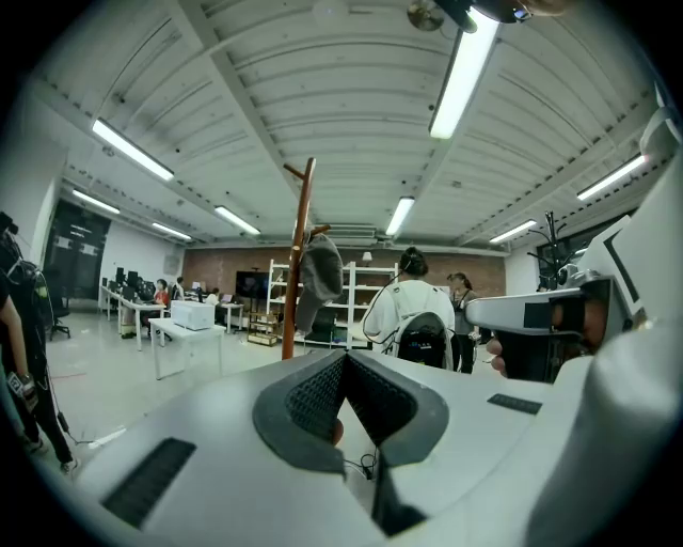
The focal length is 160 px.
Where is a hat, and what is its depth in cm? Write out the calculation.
Position in the image: (321, 276)
Edges: (303, 283), (342, 286)
Apparent span = sqrt((342 - 303)**2 + (286 - 283)**2) = 39 px
Physical span ~ 10.4 cm
Distance from the camera = focal length * physical span / apparent span = 160 * 10.4 / 39 = 42.7 cm
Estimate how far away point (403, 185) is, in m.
2.148
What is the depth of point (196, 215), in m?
2.863
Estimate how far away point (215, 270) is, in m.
4.087
